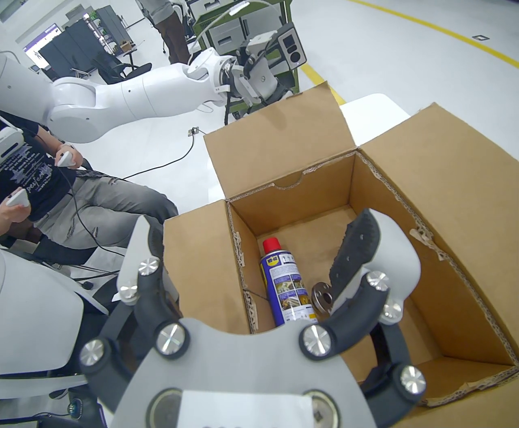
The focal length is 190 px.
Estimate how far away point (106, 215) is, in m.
0.78
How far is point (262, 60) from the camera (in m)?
0.28
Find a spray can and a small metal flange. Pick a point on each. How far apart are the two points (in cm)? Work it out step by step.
Spray can: pixel (284, 283), depth ≈ 31.7 cm
Small metal flange: pixel (321, 298), depth ≈ 31.9 cm
Offset across the image ≈ 6.9 cm
Depth offset = 31.9 − 31.7 = 0.2 cm
Distance = √(offset across the image² + depth offset²) = √(6.9² + 0.2²) = 6.9 cm
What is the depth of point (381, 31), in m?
2.05
